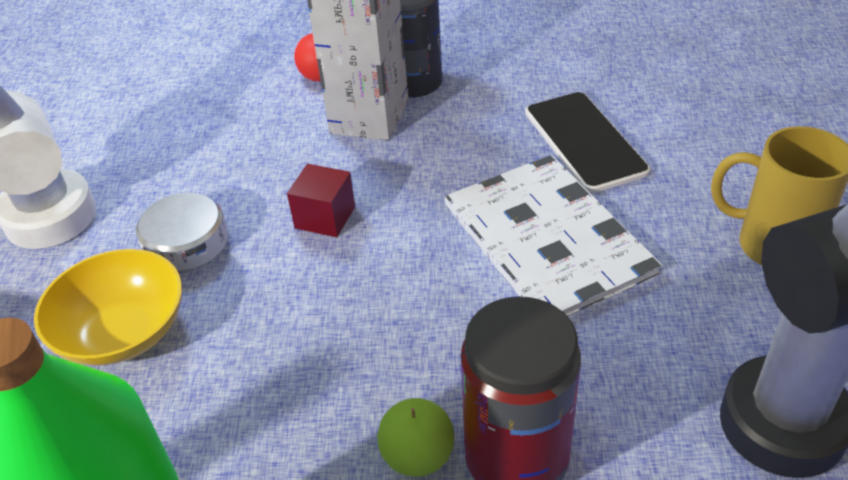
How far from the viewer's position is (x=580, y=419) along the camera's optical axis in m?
0.709

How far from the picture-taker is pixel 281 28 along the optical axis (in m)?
1.166

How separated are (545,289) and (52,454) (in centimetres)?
48.3

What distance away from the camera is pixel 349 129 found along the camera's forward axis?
98.4 centimetres

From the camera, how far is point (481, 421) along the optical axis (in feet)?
1.975

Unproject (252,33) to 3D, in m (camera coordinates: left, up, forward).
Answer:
(0.228, 0.275, 1.161)

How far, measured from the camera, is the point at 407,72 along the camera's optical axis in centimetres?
100.9

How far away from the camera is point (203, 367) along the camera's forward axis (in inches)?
30.25

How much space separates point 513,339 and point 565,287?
0.226 meters

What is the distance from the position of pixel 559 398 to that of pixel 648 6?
741 mm

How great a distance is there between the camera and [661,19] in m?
1.130

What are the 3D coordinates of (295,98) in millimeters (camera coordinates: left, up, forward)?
(155, 170, 1050)

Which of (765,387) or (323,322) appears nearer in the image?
(765,387)

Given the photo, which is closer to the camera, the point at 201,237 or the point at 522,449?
the point at 522,449

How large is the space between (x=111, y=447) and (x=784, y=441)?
1.559 feet

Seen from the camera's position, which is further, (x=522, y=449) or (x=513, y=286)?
(x=513, y=286)

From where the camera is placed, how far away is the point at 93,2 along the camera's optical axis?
1.245 metres
